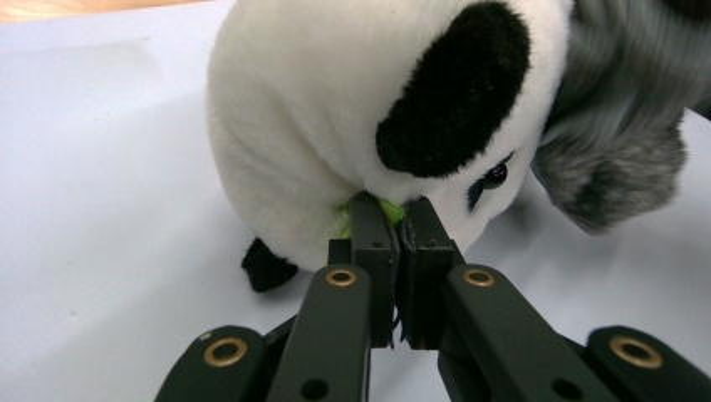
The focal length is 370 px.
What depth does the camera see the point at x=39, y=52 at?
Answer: Approximately 8.0 inches.
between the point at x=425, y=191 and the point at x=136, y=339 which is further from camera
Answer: The point at x=136, y=339.
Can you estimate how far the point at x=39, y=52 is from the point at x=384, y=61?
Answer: Approximately 8.6 inches.
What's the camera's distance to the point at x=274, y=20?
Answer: Approximately 4.0 inches.
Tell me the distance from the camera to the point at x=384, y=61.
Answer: Approximately 3.9 inches.
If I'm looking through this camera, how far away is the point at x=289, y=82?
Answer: Approximately 4.2 inches.
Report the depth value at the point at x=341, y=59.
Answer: Approximately 4.0 inches.
